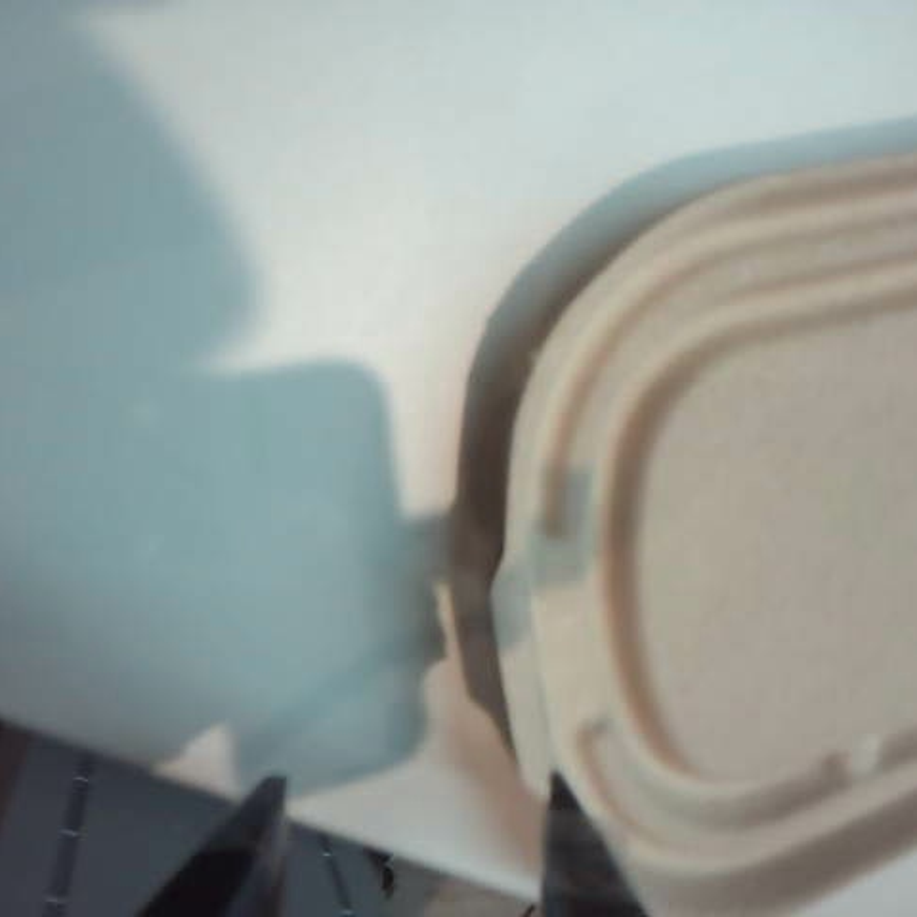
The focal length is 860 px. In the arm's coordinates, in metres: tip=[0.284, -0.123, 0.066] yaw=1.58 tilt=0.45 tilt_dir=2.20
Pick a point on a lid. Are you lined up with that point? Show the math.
Lid: pixel (831, 533)
Spot straight below the gripper: (339, 637)
Gap right in the image ≈ 0.086 m
Gap up in the image ≈ 0.011 m
Image right, in the arm's axes = (cos(yaw), sin(yaw)) = (cos(1.58), sin(1.58)) = (-0.009, 1.000)
Image up, in the arm's axes = (-sin(yaw), cos(yaw)) = (-1.000, -0.009)
Move = gap right × image right + gap up × image up = 0.086 × (-0.009, 1.000) + 0.011 × (-1.000, -0.009) = (-0.012, 0.086) m
Goal = tip + move = (0.284, -0.123) + (-0.012, 0.086) = (0.272, -0.037) m
Distance to move = √((-0.012)² + 0.086²) = 0.087 m
Lined up (within 0.02 m)? 0.087 ≥ 0.02, so no
